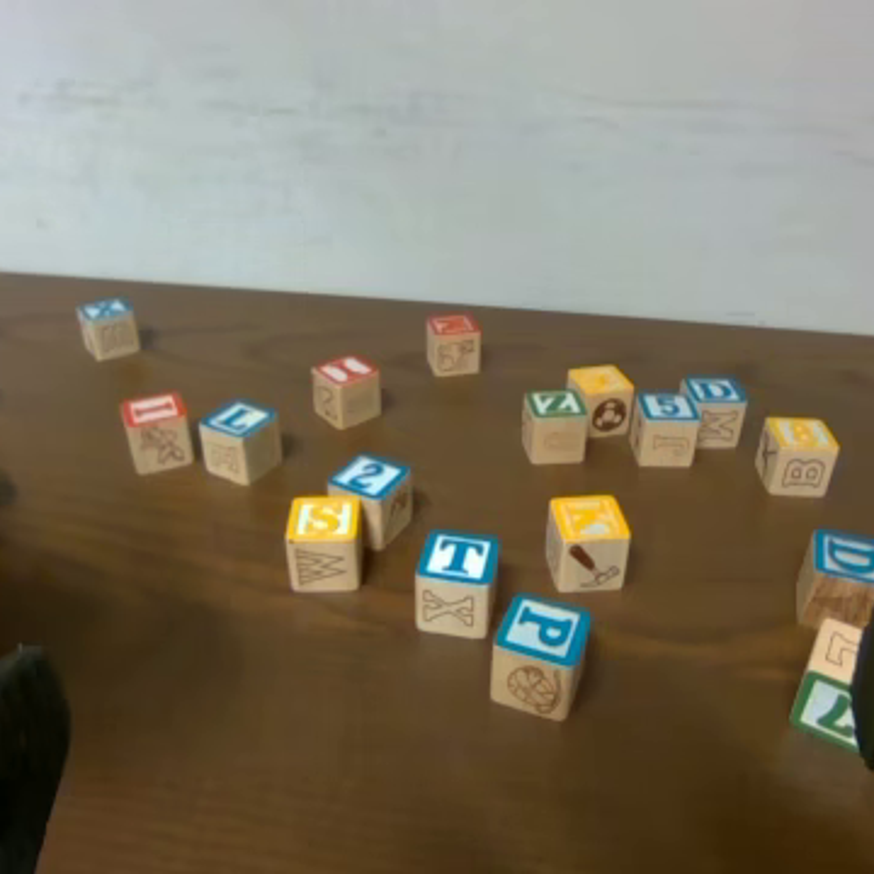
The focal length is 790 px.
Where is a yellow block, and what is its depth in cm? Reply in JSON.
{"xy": [326, 518], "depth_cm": 34.5}
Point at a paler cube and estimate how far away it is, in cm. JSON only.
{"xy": [591, 532], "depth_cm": 34.0}
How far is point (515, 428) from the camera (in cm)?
46.9
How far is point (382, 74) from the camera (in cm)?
54.4
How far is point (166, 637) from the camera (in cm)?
32.3
